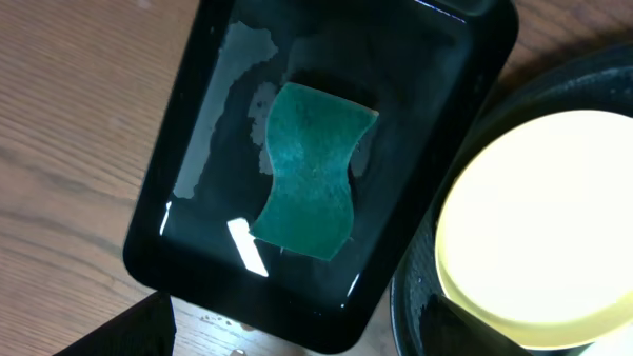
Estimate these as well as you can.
Suppose the yellow plate located at 535,226 moved straight down the image without any sideways drift. Would it end up in the right half of the frame? yes
Which direction, right or left, would a camera pan that heads toward the yellow plate located at 535,226? right
